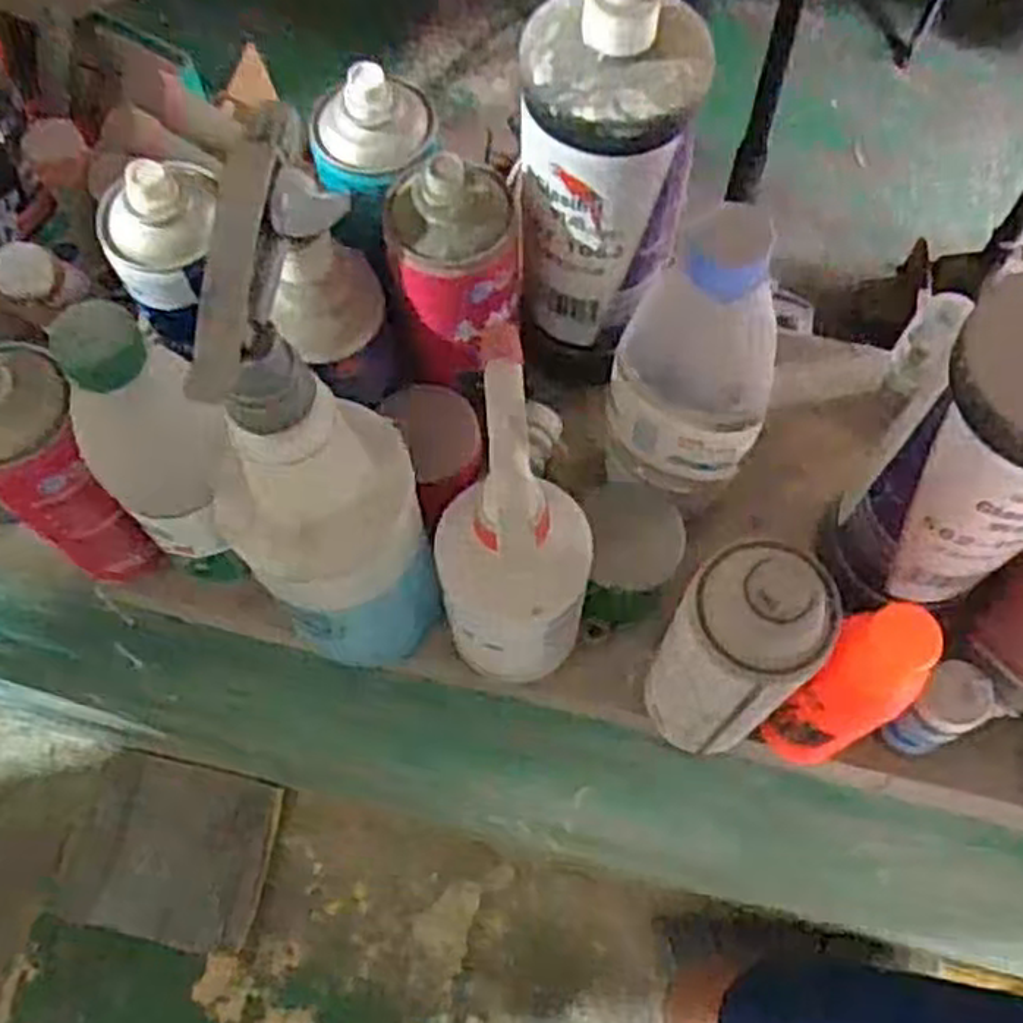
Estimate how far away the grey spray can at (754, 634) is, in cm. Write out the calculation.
Endpoints: (793, 547), (691, 754)
True span ≈ 10.3 cm
Span in pixels = √((793 - 691)² + (754 - 547)²) = 231 px
Focal length ≈ 1010 px
Depth = focal length · true span / span in pixels = 1010 · 10.3 / 231 = 45.0 cm
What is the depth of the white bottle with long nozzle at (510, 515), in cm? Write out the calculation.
Endpoints: (517, 333), (457, 654)
True span ≈ 14.5 cm
Span in pixels = √((517 - 457)² + (654 - 333)²) = 327 px
Depth = focal length · true span / span in pixels = 1010 · 14.5 / 327 = 44.8 cm
